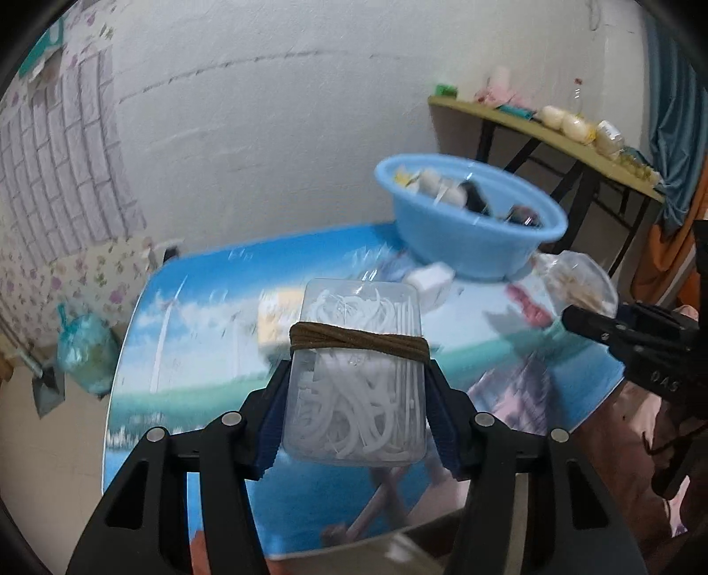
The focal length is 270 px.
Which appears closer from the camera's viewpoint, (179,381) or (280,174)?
(179,381)

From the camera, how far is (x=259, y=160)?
634 millimetres

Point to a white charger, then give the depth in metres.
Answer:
[432,279], 0.241 metres

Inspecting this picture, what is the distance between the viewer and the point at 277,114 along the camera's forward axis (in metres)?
0.564

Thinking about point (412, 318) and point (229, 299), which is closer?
point (412, 318)

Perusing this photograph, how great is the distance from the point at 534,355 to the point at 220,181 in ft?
2.547

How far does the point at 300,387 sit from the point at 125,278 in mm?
969

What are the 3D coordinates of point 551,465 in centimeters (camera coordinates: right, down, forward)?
(5.3, 4.6, 4.8)

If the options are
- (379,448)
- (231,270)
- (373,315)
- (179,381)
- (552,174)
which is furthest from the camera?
(552,174)

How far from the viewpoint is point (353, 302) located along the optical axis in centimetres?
11.8

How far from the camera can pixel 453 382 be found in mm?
205

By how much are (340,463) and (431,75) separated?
0.899m

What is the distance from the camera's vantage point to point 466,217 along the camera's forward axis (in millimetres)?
217

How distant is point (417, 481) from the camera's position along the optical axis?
0.147 meters

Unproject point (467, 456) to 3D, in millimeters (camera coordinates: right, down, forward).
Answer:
(31, 45, 61)

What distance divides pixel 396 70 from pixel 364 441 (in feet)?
2.727

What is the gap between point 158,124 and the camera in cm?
44.6

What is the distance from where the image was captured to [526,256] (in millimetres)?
272
